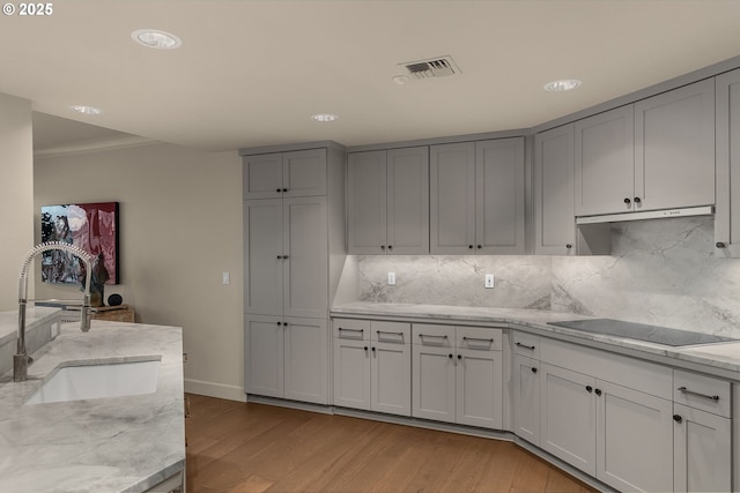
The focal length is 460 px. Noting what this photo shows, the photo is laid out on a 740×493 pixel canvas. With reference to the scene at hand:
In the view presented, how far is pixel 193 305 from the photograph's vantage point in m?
4.82

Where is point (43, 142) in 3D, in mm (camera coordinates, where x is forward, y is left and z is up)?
(5191, 3653, 1164)

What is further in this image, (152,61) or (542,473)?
(542,473)

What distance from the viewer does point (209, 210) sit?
4711 millimetres

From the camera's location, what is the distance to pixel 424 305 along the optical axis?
4.24 m

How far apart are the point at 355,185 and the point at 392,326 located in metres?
1.33

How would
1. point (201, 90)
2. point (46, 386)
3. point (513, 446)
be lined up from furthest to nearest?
1. point (513, 446)
2. point (201, 90)
3. point (46, 386)

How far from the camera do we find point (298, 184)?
418 cm

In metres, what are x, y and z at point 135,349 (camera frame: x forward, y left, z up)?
(2.27, 1.14, -0.50)

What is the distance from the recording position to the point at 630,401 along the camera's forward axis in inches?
101

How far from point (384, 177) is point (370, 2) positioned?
2.41 m

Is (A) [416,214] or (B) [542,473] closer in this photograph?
(B) [542,473]

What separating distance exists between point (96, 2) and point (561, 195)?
2960mm

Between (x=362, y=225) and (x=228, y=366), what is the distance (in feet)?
6.45

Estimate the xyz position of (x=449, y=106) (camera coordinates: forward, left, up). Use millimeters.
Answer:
(3068, -523, 925)

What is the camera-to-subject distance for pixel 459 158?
389cm

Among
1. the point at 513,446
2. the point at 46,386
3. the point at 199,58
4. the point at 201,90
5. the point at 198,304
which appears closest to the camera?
the point at 46,386

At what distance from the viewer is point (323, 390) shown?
4.06 metres

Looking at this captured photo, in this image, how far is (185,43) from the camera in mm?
2098

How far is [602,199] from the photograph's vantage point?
304 cm

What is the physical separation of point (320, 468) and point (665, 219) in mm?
2776

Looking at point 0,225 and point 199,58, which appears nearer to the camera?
point 199,58

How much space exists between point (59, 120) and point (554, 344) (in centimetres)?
461
